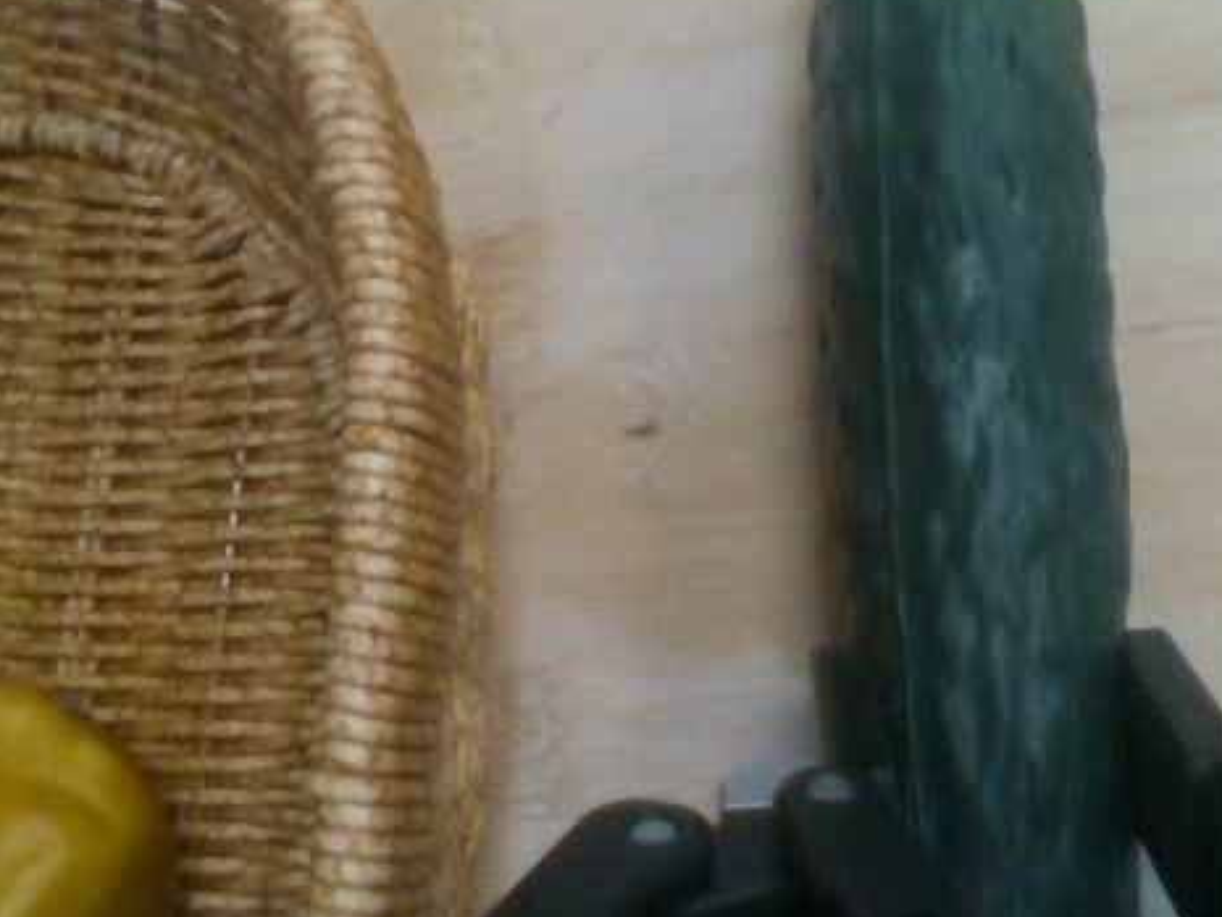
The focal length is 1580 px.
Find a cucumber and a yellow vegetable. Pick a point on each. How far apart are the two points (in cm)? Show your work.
Cucumber: pixel (957, 145), depth ≈ 20.5 cm
Yellow vegetable: pixel (17, 834), depth ≈ 20.9 cm
Difference in the image plane ≈ 15.1 cm
Depth difference = 20.9 − 20.5 = 0.4 cm
Straight-line distance = √(difference in the image plane² + depth difference²) = √(15.1² + 0.4²) = 15.1 cm
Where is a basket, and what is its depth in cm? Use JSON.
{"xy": [180, 442], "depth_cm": 26.0}
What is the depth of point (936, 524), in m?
0.192
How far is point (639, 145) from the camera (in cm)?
25.2
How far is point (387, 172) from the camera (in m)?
0.178
